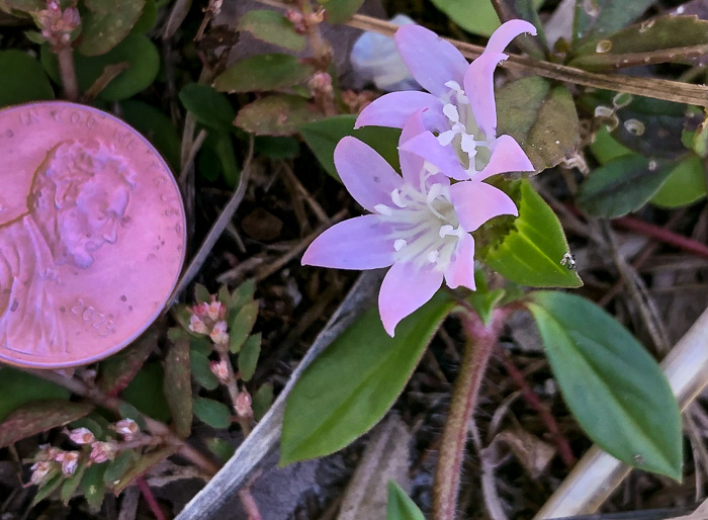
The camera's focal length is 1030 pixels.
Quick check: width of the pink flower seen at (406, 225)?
0.013 m
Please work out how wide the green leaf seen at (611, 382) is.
0.007 m
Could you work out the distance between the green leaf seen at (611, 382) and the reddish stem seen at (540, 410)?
0.009 m
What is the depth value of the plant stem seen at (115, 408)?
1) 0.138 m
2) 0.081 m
2)
